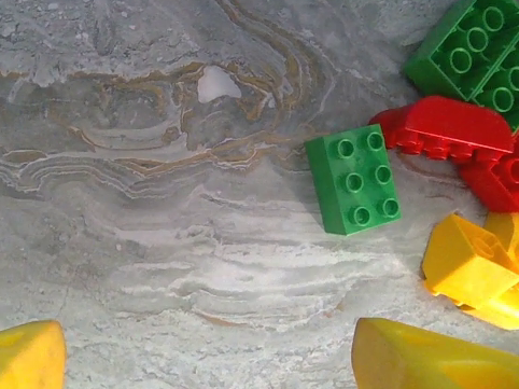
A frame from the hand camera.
**Question:** If a wiper moved rightward across the whole photo, which would it pass later, the small green brick near 353,180 or the red brick near 442,127?
**Answer:** The red brick.

**Question:** If this photo were rotated 360 degrees, which side would the red brick near 442,127 be on, right or left?
**Answer:** Right.

